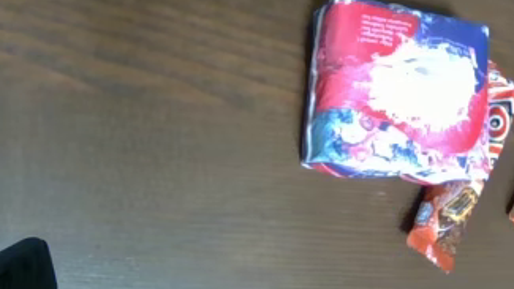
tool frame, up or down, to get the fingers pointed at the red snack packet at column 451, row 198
down
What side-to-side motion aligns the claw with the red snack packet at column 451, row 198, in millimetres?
right by 118 millimetres
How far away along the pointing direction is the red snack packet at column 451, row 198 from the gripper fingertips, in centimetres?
24.1 centimetres
